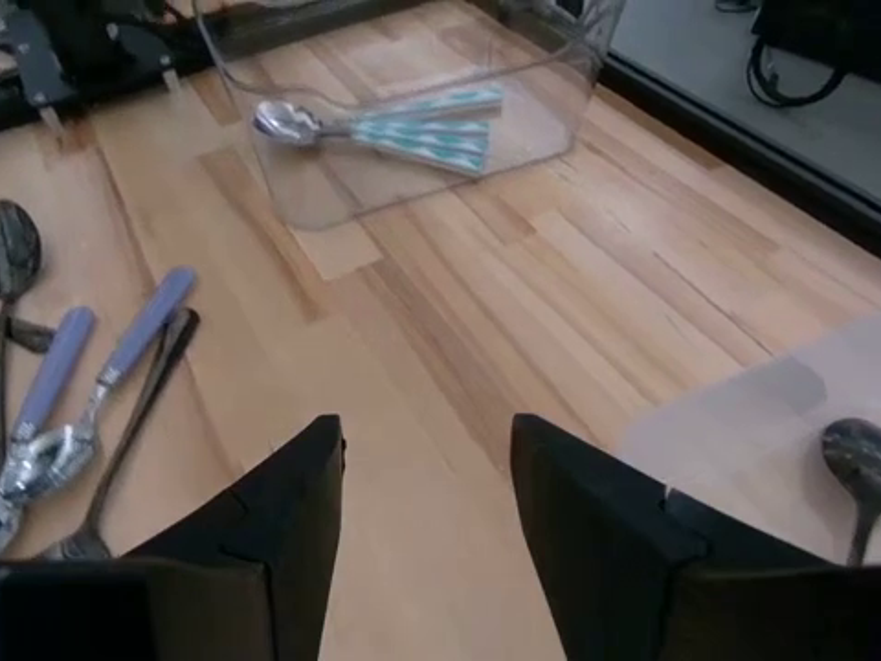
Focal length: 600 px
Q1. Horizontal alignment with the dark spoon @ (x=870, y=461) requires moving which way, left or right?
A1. right

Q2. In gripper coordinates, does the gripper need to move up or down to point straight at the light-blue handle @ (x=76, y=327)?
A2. down

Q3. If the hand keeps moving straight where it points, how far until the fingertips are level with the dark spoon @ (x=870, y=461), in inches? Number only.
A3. 5.1

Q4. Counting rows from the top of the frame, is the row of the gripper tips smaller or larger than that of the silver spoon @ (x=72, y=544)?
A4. smaller

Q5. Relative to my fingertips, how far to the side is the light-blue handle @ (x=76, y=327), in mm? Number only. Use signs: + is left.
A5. +191

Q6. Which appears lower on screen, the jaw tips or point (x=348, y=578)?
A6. point (x=348, y=578)

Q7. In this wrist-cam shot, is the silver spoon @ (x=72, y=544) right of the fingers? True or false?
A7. false

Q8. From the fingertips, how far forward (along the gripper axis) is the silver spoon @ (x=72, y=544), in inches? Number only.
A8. 4.9

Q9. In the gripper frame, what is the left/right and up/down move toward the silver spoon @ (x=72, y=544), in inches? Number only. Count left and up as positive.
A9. (+6.0, -5.1)

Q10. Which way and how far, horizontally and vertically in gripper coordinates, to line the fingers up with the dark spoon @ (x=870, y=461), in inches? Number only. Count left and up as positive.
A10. (-8.2, -3.5)

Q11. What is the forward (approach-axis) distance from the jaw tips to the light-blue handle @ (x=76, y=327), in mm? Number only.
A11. 233

